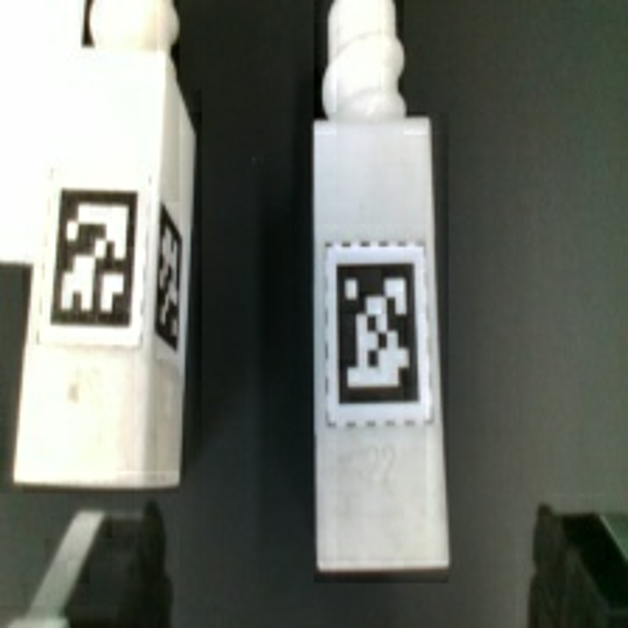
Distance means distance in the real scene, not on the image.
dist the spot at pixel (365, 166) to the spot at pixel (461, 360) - 52 mm
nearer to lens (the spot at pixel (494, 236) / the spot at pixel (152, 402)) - The spot at pixel (152, 402)
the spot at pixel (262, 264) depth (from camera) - 143 mm
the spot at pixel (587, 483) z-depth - 138 mm
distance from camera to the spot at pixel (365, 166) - 115 mm
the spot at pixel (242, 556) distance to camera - 132 mm
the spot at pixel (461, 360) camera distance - 142 mm
